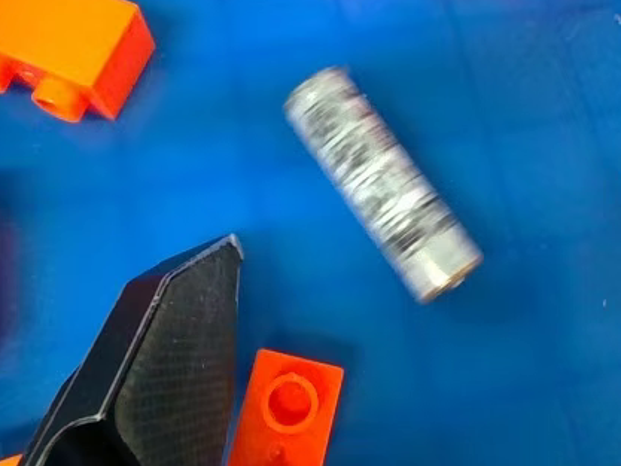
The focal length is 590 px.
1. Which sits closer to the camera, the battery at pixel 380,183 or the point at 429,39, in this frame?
battery at pixel 380,183
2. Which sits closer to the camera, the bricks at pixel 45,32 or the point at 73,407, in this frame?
point at 73,407
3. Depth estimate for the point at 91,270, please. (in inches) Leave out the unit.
4.8
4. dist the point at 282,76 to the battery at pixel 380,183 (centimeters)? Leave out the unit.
3.8
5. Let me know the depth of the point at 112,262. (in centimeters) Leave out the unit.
12.2
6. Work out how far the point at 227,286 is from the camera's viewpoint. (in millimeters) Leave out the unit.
100
